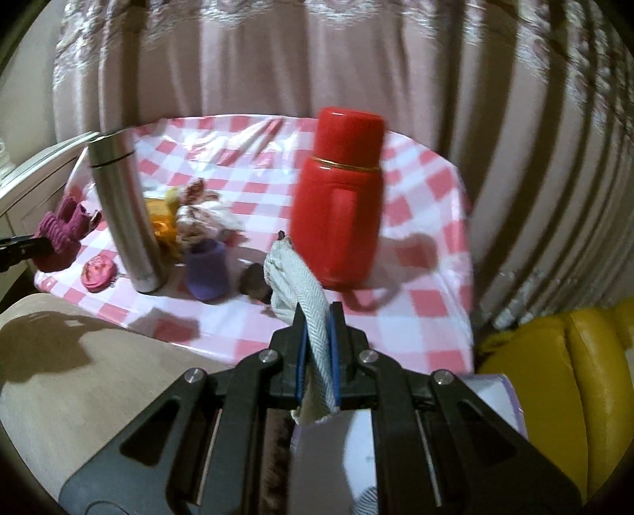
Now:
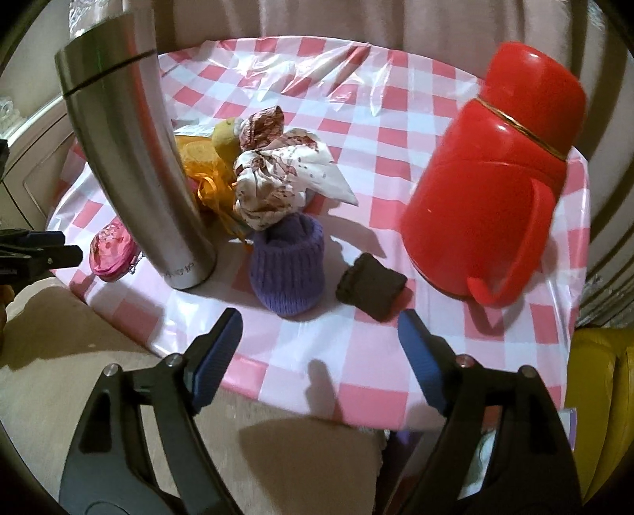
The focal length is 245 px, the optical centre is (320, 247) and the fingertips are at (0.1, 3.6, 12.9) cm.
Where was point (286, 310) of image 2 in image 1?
[204, 296]
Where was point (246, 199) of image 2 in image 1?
[182, 231]
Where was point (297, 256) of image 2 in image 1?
[207, 259]
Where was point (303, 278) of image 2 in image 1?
[212, 274]
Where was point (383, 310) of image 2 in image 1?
[266, 296]
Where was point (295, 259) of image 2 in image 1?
[206, 261]
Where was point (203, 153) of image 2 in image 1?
[159, 209]
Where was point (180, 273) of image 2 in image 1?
[144, 279]
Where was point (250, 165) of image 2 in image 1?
[185, 214]
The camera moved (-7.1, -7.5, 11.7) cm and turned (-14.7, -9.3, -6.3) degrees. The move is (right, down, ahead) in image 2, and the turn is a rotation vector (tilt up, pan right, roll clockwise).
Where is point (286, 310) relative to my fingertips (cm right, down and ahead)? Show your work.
Match in image 1: (204, 296)
Lens distortion: small
With the camera's turn undone = (204, 296) rotated by (14.7, 9.3, 6.3) degrees = (250, 221)
Shift in y = 221 - 310 = -89 px
Pixels from centre = 221 - 247 = -26 px
Depth = (focal length × move down - pixels from centre × move ahead) / shift = (245 × (-7.5) - (-26) × 11.7) / (-89) = (-1837.5 - (-304.2)) / (-89) = -1533.3 / (-89) = 17.2 cm
Right of the camera ≈ -2.4 cm
Down from the camera ≈ 4.6 cm
From the fingertips = (right, down, depth) - fingertips = (-2.4, 4.6, 17.2) - (0.1, 3.6, 12.9) = (-2.5, 1.0, 4.3) cm
Between the fingers? no
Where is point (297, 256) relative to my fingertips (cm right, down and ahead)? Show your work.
Match in image 1: (207, 259)
Lens distortion: small
With the camera's turn undone = (207, 259) rotated by (14.7, 9.3, 6.3) degrees = (253, 186)
Shift in y = 186 - 256 = -70 px
Pixels from centre = 186 - 247 = -61 px
Depth = (focal length × move down - pixels from centre × move ahead) / shift = (245 × (-7.5) - (-61) × 11.7) / (-70) = (-1837.5 - (-713.7)) / (-70) = -1123.8 / (-70) = 16.1 cm
Right of the camera = (x - centre x) × depth / focal length = (297 - 320) × 16.1 / 245 = -1.5 cm
Down from the camera = (y - centre y) × depth / focal length = (256 - 247) × 16.1 / 245 = 0.6 cm
From the fingertips = (right, down, depth) - fingertips = (-1.5, 0.6, 16.1) - (0.1, 3.6, 12.9) = (-1.6, -3.0, 3.2) cm
Between the fingers? no
